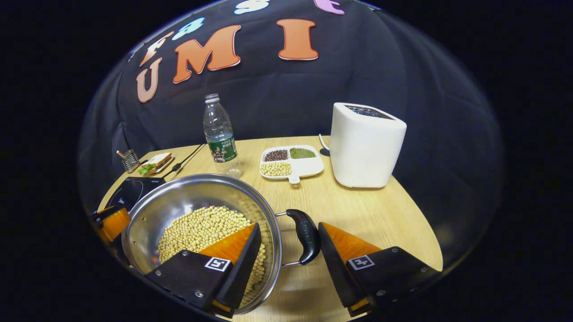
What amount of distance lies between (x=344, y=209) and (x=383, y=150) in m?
0.134

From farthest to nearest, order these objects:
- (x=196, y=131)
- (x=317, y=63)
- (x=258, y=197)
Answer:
(x=196, y=131), (x=317, y=63), (x=258, y=197)

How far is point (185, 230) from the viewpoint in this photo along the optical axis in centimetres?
16.8

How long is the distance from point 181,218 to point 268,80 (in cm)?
55.2

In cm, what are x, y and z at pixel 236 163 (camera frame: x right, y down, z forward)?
(-11.7, -0.3, 31.2)

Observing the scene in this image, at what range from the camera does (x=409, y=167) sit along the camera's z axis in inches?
21.98

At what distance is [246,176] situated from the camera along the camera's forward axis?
1.088ft

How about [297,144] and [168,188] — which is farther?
[297,144]

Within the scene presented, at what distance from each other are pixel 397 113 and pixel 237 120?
723mm

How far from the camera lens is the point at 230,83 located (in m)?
0.447

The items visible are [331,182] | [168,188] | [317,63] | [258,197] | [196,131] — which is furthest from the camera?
[196,131]

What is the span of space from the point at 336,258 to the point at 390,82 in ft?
2.404

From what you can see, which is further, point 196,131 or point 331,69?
point 196,131

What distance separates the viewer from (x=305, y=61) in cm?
40.3

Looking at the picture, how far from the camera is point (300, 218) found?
141mm

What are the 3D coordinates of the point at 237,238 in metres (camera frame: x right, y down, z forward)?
(-0.045, 0.075, 0.108)

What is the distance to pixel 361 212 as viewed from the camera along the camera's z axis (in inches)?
8.37

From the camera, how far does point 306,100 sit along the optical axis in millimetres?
498

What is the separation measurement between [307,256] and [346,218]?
13.0 centimetres

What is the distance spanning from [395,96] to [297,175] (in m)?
0.628

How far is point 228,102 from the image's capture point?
493 mm

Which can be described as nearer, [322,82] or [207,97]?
[207,97]

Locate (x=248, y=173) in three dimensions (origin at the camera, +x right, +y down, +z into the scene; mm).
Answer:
(-96, 26, 342)
